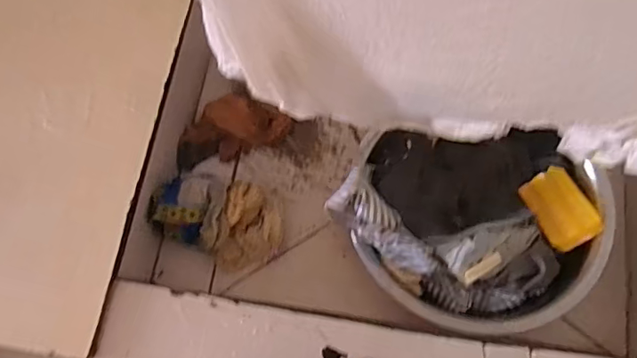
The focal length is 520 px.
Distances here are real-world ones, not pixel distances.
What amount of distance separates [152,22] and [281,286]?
0.42 metres

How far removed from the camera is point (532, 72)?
0.45 m

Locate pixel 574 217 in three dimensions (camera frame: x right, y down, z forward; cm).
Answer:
(33.7, 5.1, 68.4)

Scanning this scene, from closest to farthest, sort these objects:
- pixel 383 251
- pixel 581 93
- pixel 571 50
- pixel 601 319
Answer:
pixel 571 50
pixel 581 93
pixel 383 251
pixel 601 319

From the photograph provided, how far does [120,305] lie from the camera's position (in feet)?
2.10

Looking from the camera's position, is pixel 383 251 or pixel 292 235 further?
pixel 292 235

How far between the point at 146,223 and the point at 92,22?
0.30m

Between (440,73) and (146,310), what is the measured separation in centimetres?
44.2

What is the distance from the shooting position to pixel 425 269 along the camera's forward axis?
0.67 m

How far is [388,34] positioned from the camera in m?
0.44

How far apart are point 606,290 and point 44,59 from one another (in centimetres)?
87.9

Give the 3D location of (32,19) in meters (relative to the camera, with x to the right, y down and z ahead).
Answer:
(-0.426, -0.238, 0.775)

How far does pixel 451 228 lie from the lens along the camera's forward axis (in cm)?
69.3

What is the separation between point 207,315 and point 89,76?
36.8 centimetres

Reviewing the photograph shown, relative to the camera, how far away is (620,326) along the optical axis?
0.75 metres

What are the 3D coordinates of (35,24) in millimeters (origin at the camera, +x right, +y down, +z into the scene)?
(-418, -228, 768)

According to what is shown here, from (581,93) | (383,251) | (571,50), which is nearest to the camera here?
(571,50)

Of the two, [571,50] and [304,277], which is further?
[304,277]

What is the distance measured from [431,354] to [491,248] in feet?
0.53

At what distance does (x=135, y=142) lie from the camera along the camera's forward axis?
677 millimetres

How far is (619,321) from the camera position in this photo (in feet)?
2.46

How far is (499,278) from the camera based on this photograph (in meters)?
0.68

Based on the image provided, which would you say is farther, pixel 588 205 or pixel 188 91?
pixel 188 91
